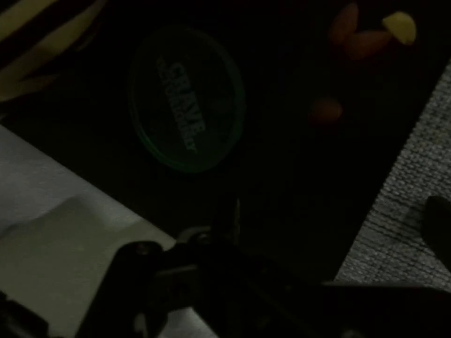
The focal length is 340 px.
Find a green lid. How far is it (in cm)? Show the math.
Location: (186, 87)
Opposite edges: (187, 27), (187, 172)
Apparent span = 172 - 27 = 145 px
Real span ~ 9.1 cm
Distance = focal length * real span / apparent span = 340 * 9.1 / 145 = 21.3 cm
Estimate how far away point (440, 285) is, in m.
0.177
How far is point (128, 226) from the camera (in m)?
0.261
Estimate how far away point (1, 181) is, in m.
0.312
